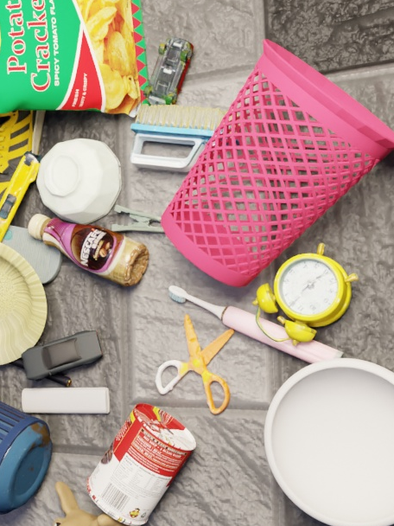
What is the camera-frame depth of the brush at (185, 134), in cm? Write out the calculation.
Edge pixels: (131, 124), (219, 124)
True size across the line of sight ≈ 10.8 cm
Size in the image = 219 - 131 = 88 px
Focal length ≈ 790 px
Distance = focal length · true size / size in the image = 790 · 10.8 / 88 = 97.0 cm
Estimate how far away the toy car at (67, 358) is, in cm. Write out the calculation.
Edge pixels: (23, 367), (100, 343)
True size across the line of sight ≈ 10.6 cm
Size in the image = √((100 - 23)² + (367 - 343)²) = 81 px
Distance = focal length · true size / size in the image = 790 · 10.6 / 81 = 103.4 cm
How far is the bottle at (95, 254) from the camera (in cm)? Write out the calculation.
Edge pixels: (29, 222), (146, 270)
True size across the line of sight ≈ 16.4 cm
Size in the image = √((146 - 29)² + (270 - 222)²) = 126 px
Distance = focal length · true size / size in the image = 790 · 16.4 / 126 = 102.8 cm
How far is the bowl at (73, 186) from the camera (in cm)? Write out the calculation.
Edge pixels: (36, 180), (121, 180)
True size across the line of sight ≈ 11.3 cm
Size in the image = 121 - 36 = 85 px
Distance = focal length · true size / size in the image = 790 · 11.3 / 85 = 105.0 cm
